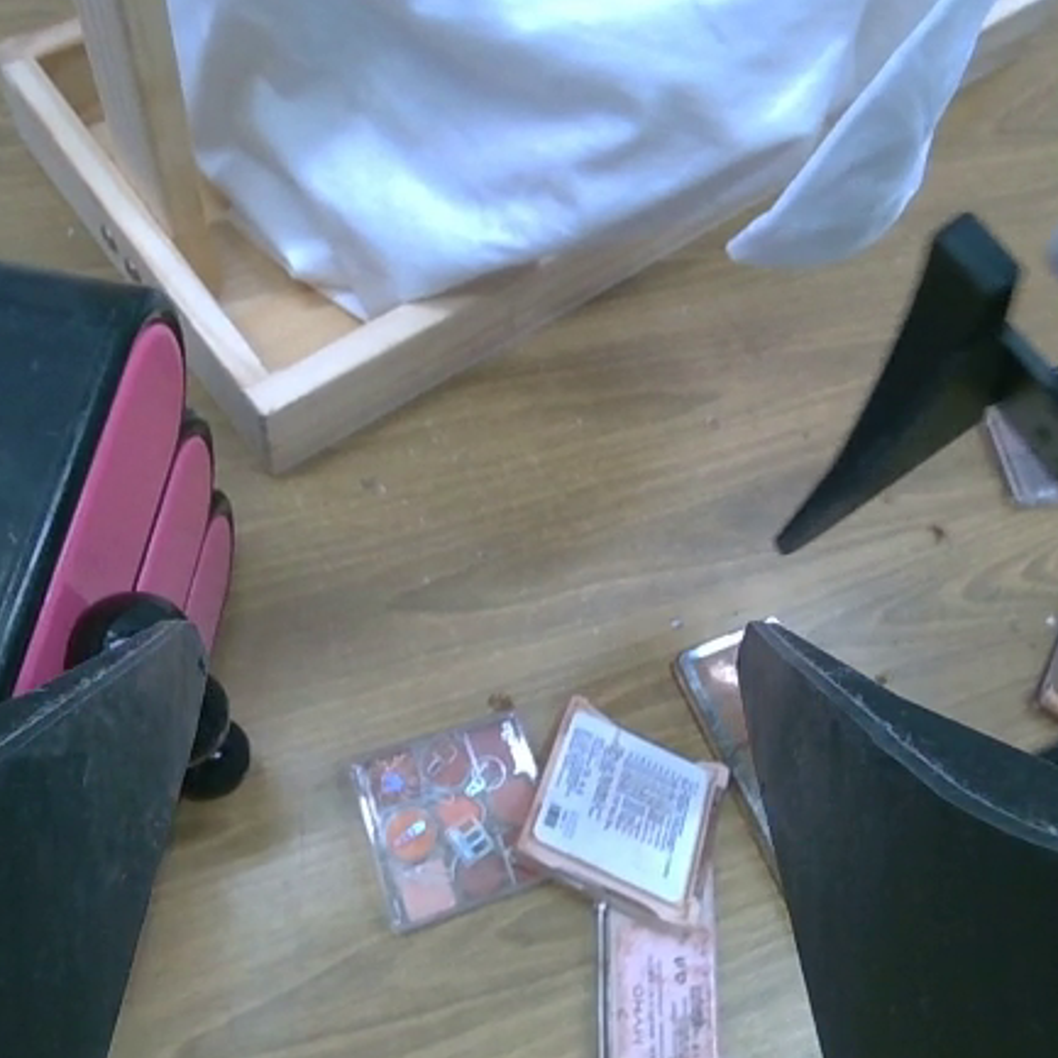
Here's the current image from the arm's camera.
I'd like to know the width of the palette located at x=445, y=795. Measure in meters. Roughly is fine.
That'd be about 0.06 meters.

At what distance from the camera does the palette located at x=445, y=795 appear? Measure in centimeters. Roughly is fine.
36 centimeters.

